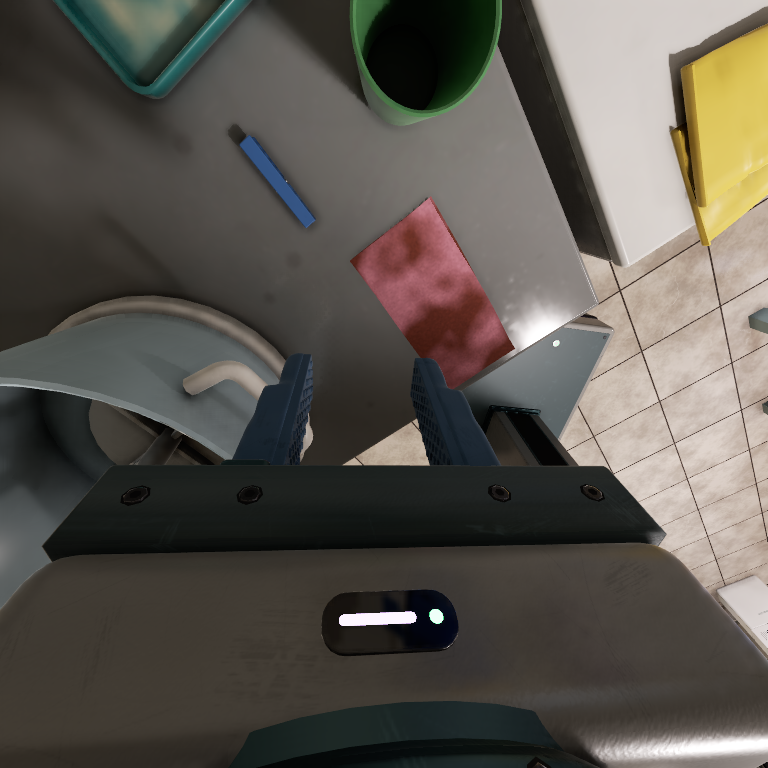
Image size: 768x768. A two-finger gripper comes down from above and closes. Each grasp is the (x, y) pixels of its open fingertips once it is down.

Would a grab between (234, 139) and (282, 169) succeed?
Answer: No

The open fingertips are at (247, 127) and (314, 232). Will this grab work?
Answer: Yes

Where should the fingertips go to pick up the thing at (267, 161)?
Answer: [[266, 198], [297, 169]]

